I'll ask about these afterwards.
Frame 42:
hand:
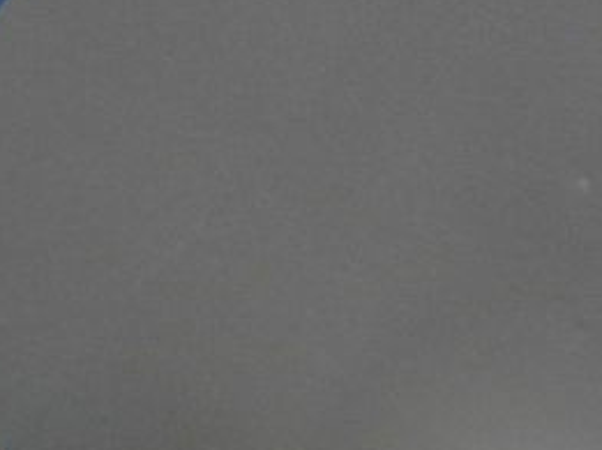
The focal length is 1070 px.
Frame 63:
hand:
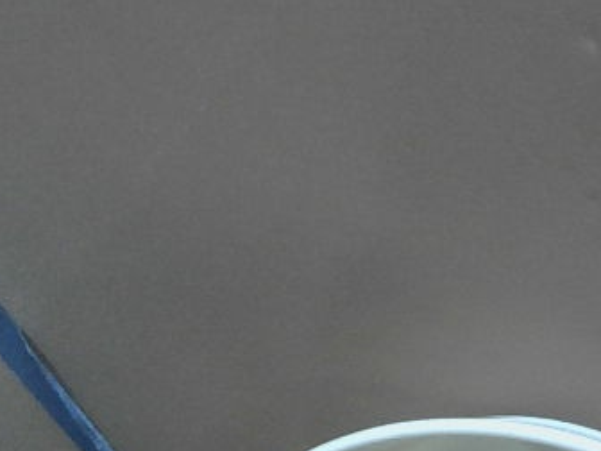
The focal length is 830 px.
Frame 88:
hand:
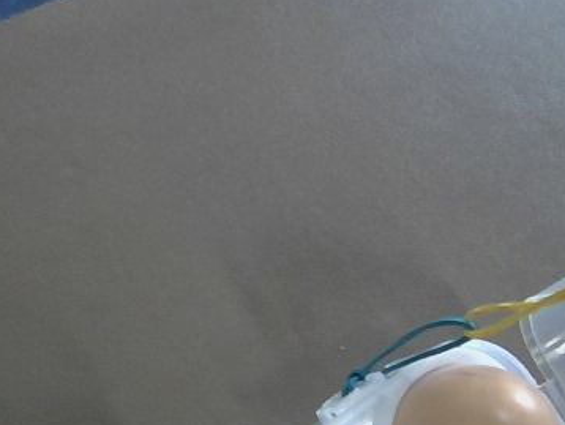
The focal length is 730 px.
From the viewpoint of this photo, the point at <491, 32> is 30.5 centimeters away.
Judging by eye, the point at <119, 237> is 24.2 centimeters from the camera.
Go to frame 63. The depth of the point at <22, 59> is 21.1 centimeters.
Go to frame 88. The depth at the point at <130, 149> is 25.2 centimeters.
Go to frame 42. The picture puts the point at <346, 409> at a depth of 22.7 centimeters.
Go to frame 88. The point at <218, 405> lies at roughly 23.6 centimeters from the camera.
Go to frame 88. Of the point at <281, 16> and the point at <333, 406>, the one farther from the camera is the point at <281, 16>.
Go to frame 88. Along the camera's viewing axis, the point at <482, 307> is 26.9 centimeters out.
